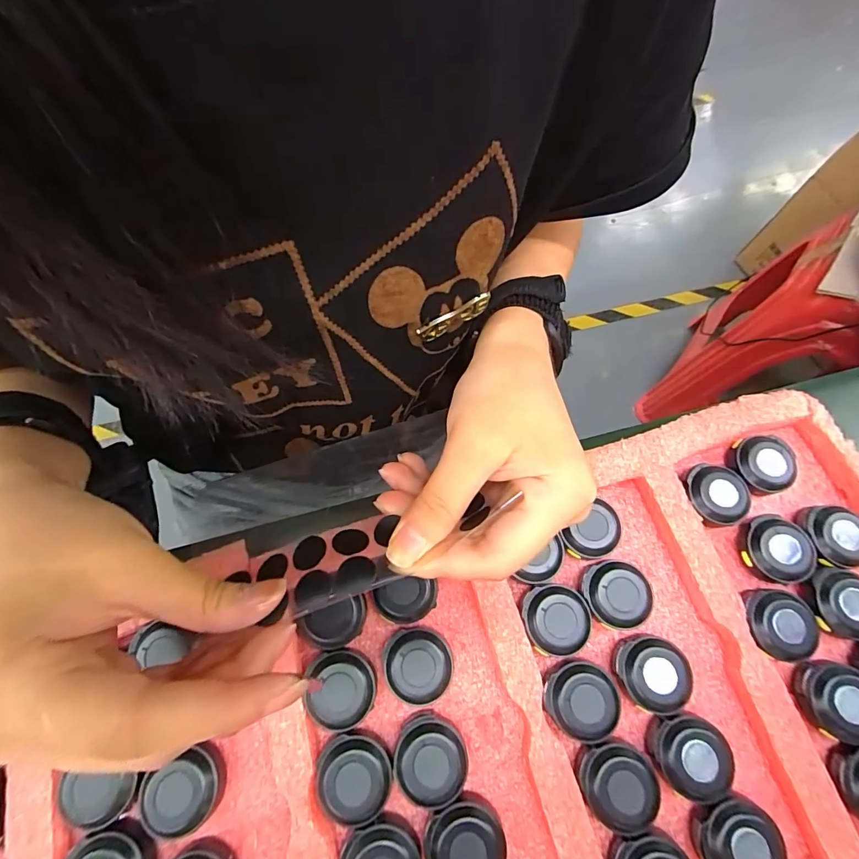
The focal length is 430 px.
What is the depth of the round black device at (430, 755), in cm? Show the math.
Opposite edges: (430, 715), (431, 809)
Real size ≈ 3.8 cm
Size in the image = sqrt((431 - 430)^2 + (809 - 715)^2) = 94 px
Depth = focal length * real size / size in the image = 430 * 3.8 / 94 = 17.4 cm
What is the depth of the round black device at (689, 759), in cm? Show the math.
Opposite edges: (647, 753), (732, 753)
Real size ≈ 3.4 cm
Size in the image = 732 - 647 = 85 px
Depth = focal length * real size / size in the image = 430 * 3.4 / 85 = 17.2 cm
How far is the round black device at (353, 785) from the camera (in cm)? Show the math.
Opposite edges: (353, 734), (353, 826)
Real size ≈ 3.7 cm
Size in the image = 826 - 734 = 92 px
Depth = focal length * real size / size in the image = 430 * 3.7 / 92 = 17.3 cm
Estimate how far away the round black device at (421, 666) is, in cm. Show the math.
Opposite edges: (417, 627), (417, 705)
Real size ≈ 3.4 cm
Size in the image = 705 - 627 = 78 px
Depth = focal length * real size / size in the image = 430 * 3.4 / 78 = 18.7 cm
